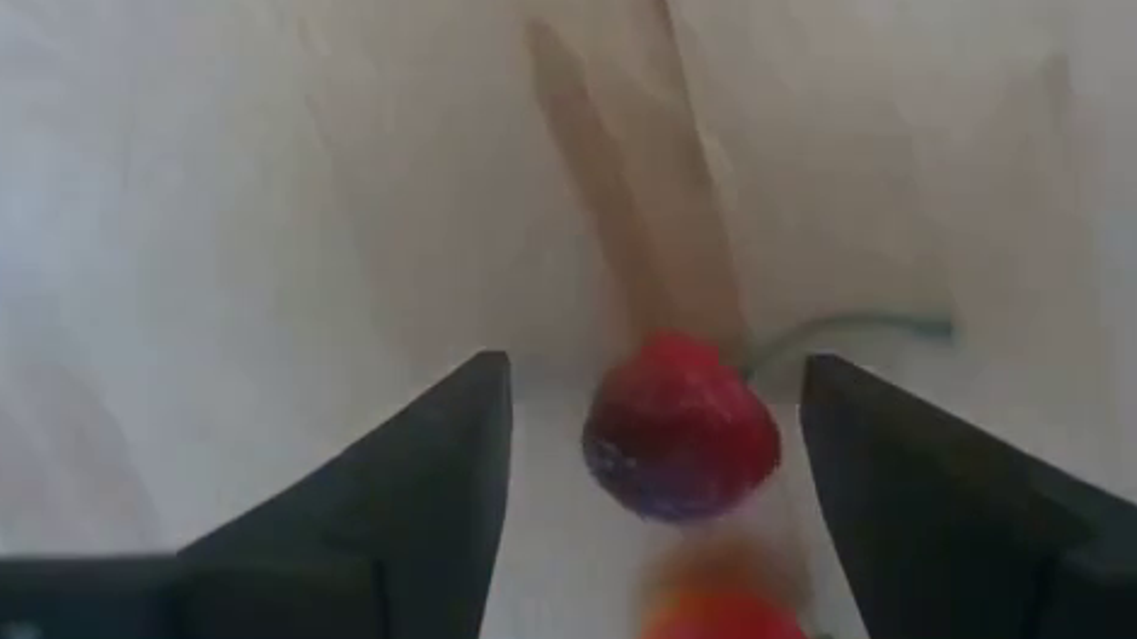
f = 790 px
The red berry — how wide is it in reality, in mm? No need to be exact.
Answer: 23mm
